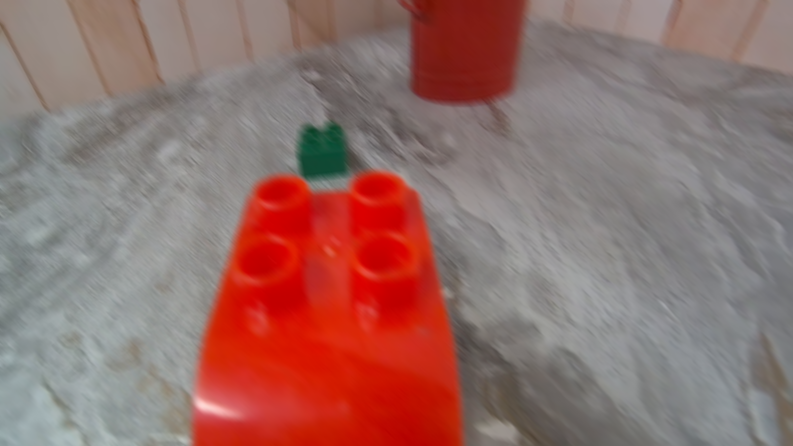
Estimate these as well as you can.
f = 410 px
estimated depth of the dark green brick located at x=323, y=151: 26.8 cm.
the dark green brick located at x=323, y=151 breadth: 3.2 cm.
